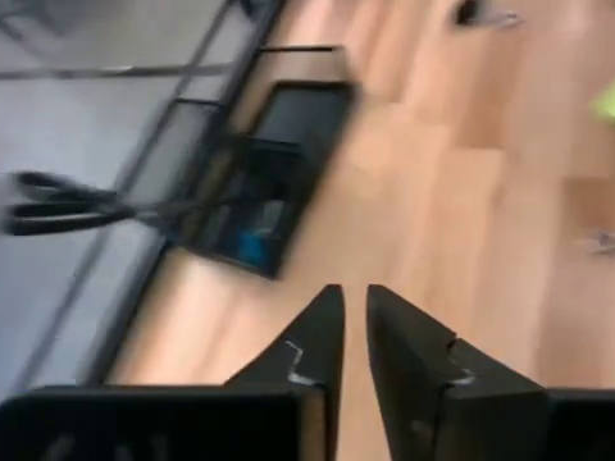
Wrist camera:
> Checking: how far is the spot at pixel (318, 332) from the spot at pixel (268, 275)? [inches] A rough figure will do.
That's roughly 11 inches.
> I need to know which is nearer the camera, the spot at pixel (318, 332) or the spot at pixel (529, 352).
The spot at pixel (318, 332) is closest.
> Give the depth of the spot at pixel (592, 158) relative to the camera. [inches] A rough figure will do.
It's roughly 11 inches from the lens.
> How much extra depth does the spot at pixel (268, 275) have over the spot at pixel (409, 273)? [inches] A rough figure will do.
The spot at pixel (268, 275) sits 2 inches further back.
